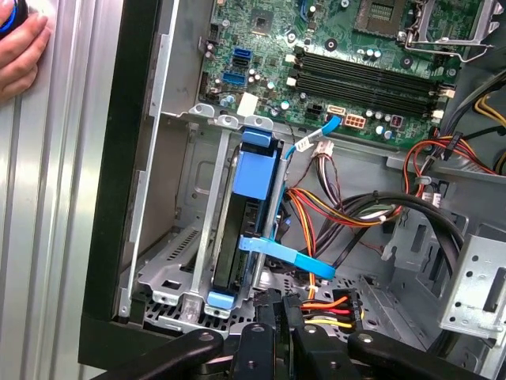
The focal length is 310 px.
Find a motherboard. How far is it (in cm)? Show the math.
Location: (308, 61)
Edge pixels: (209, 34), (454, 83)
Span in pixels = √((454 − 209)² + (83 − 34)²) = 250 px
Real span ≈ 24.4 cm
Depth = focal length × real span ÷ span in pixels = 310 × 24.4 ÷ 250 = 30.3 cm
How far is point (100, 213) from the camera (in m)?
0.182
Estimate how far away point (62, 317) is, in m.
0.393
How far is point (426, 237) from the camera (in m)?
0.284
